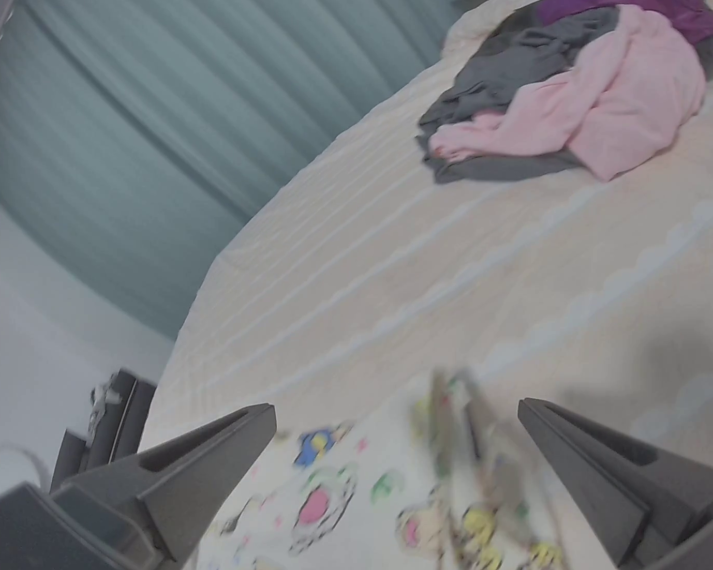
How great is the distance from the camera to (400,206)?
339mm

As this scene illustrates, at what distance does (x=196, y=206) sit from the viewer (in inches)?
56.96

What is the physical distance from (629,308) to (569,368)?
0.05m

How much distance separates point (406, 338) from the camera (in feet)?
0.70

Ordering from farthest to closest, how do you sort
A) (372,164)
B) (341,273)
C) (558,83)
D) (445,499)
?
(372,164) → (341,273) → (558,83) → (445,499)

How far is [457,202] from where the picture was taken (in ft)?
0.87

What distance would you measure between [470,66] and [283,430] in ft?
1.61

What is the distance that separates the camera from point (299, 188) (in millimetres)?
899

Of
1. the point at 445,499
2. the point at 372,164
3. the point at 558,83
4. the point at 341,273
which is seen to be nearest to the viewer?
the point at 445,499

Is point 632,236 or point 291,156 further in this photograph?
point 291,156

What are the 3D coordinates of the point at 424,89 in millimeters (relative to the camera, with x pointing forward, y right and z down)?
(626, 177, -547)

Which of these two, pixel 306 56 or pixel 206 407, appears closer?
pixel 206 407

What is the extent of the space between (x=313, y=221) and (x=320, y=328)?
30.9 centimetres

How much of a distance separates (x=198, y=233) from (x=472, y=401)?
1.81m

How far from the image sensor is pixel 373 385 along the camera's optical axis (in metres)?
0.21

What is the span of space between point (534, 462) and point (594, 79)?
28.2 cm

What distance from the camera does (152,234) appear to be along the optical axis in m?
1.52

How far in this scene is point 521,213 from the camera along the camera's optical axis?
196mm

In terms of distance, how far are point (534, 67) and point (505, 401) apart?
306 millimetres

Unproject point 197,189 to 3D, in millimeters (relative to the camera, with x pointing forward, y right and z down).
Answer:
(1385, -921, -532)

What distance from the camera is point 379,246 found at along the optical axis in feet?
1.04

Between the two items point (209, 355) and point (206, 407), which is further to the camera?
point (209, 355)

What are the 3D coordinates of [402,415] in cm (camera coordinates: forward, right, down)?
(13.7, 2.4, 7.2)
